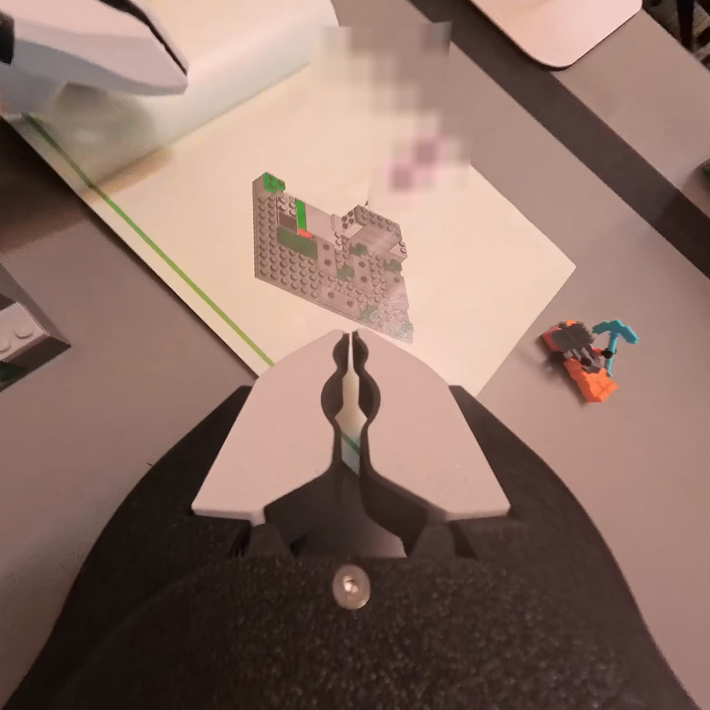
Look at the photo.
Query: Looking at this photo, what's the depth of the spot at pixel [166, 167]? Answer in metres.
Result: 0.16 metres
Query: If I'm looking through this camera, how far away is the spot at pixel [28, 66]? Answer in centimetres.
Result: 10 centimetres
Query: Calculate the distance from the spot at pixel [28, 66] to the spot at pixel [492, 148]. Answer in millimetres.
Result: 222 millimetres
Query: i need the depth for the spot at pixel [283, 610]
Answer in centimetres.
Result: 5 centimetres
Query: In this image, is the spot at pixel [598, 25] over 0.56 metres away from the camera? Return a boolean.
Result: false
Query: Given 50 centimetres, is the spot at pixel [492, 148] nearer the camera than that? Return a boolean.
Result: true
